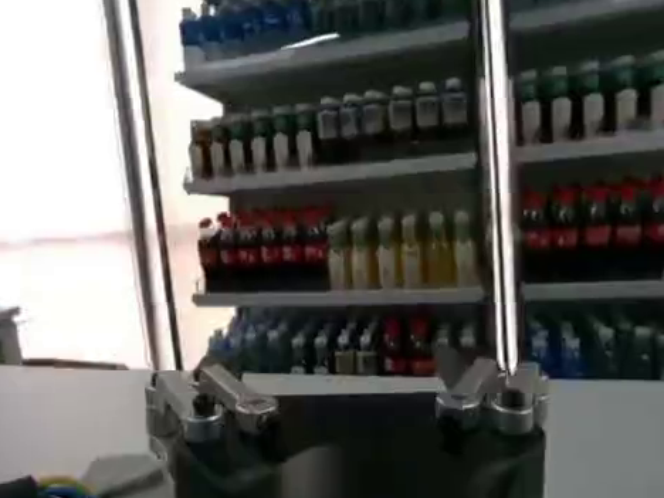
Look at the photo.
> What distance separates the point at [20, 111] from the camera? Report lengths in m.
2.41
> Which would the camera see as farther away: the point at [369, 227] or the point at [67, 239]?
point at [67, 239]
> Depth reading at the point at [458, 148]? Report lengths in m.
1.29
> Based on this photo, what's the distance between the point at [440, 231] and the point at [94, 37]? Report lengths in m.
1.95
> Find the distance between the point at [369, 227] and the point at [458, 148]. Report lengths in m.
0.33
